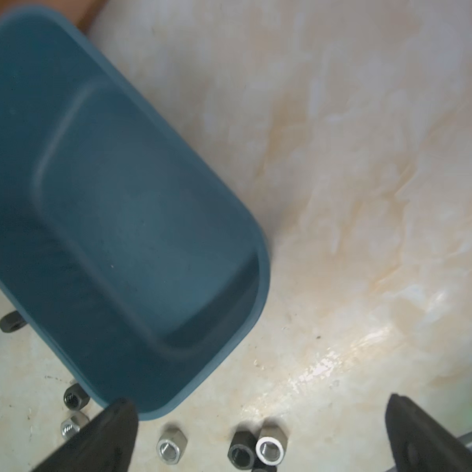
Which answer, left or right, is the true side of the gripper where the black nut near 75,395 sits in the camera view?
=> left
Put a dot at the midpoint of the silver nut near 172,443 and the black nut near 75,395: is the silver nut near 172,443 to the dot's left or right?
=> right
